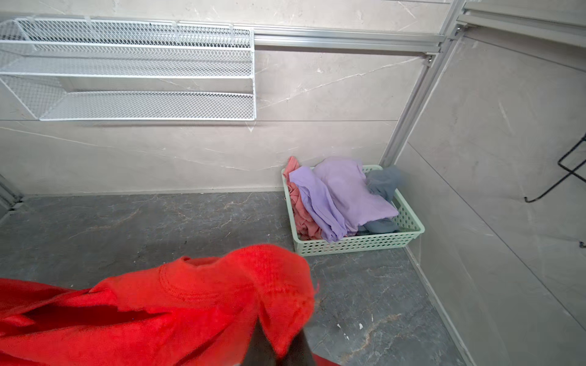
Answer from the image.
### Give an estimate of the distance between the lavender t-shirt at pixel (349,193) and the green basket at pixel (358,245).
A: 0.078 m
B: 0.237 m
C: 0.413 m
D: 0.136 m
D

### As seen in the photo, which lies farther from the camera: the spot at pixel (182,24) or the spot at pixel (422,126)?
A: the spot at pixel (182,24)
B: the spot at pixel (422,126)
B

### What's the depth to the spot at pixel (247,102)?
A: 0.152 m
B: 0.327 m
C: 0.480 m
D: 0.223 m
C

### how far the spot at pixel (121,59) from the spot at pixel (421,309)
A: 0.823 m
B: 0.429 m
A

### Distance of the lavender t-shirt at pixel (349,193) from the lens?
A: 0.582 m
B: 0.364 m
A

